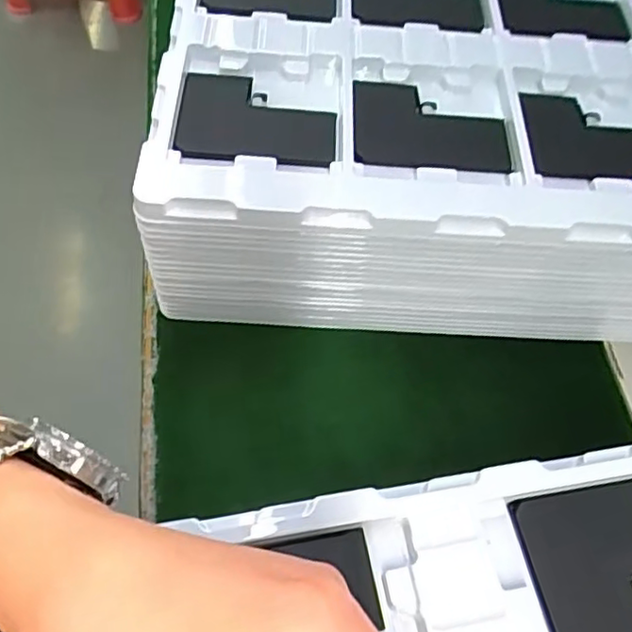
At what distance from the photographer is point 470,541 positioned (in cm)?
26.3

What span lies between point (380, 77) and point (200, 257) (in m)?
0.161

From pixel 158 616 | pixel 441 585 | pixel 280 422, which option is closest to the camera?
pixel 158 616

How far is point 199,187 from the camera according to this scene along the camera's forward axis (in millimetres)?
326

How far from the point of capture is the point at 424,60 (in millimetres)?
394

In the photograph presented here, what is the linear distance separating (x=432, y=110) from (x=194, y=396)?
22.4 cm

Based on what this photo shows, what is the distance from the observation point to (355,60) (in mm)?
391

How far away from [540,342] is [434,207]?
15.0cm

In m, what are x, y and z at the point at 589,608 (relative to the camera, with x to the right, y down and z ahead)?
(0.112, 0.120, 0.260)

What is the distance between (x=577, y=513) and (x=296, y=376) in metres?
0.179

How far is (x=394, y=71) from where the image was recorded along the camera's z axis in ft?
1.292

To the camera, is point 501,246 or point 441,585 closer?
point 441,585

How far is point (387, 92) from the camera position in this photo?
389mm

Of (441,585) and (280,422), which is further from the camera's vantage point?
(280,422)

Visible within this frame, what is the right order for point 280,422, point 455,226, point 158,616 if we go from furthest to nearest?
1. point 280,422
2. point 455,226
3. point 158,616

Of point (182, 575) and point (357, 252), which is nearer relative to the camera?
point (182, 575)

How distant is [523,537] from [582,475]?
0.041 m

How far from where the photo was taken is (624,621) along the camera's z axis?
25.9 cm

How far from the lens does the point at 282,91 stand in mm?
389

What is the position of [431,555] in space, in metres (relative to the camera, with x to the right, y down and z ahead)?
(0.047, 0.097, 0.257)

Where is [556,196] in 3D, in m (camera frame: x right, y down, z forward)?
(0.129, -0.064, 0.341)

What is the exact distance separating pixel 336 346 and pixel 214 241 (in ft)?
0.372

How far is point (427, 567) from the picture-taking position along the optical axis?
0.255 m
